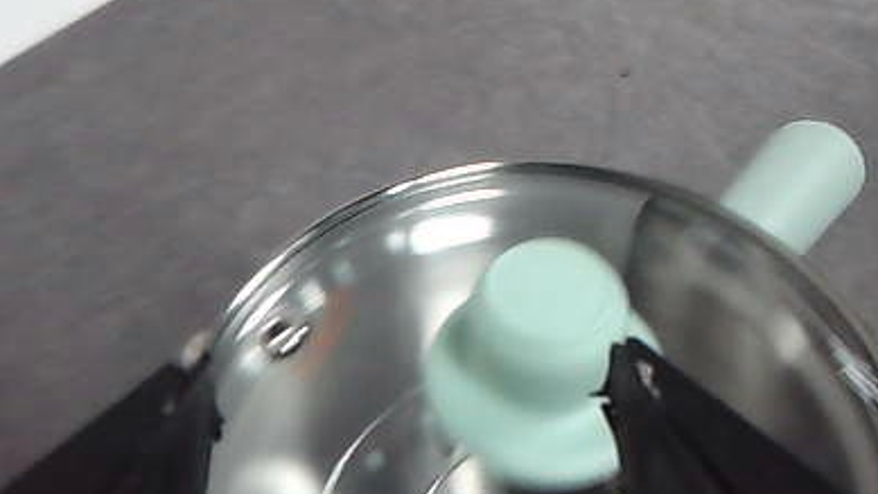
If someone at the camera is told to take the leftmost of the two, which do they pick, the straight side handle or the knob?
the knob
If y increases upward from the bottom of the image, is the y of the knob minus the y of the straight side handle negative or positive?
negative
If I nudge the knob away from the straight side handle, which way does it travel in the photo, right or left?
left
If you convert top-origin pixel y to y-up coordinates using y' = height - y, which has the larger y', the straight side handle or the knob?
the straight side handle
